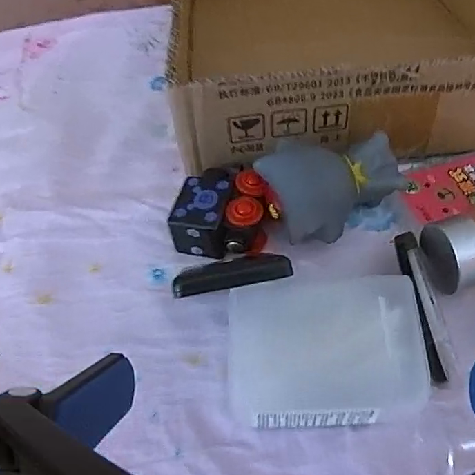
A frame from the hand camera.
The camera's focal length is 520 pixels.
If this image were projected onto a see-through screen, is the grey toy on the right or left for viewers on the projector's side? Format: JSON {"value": "right"}
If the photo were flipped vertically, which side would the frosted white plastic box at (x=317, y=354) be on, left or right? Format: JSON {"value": "right"}
